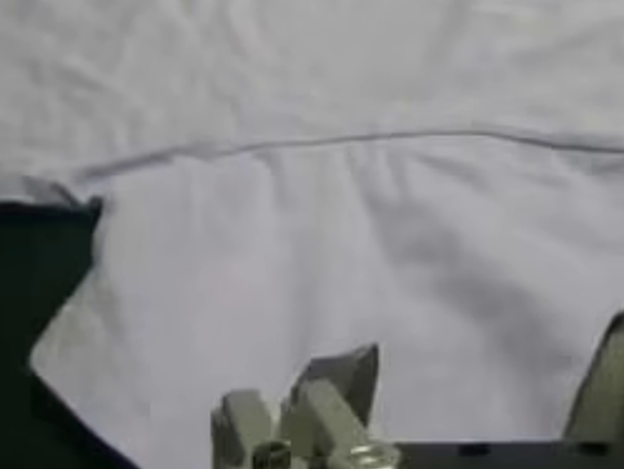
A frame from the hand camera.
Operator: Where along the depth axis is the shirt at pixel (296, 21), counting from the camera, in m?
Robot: 0.378 meters
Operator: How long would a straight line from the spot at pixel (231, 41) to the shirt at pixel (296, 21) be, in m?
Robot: 0.031 meters
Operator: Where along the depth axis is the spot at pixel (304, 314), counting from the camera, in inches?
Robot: 10.6 inches
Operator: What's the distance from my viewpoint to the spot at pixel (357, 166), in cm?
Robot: 30.5 centimeters
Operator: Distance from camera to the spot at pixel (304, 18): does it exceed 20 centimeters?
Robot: yes
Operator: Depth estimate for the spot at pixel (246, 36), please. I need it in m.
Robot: 0.375 meters
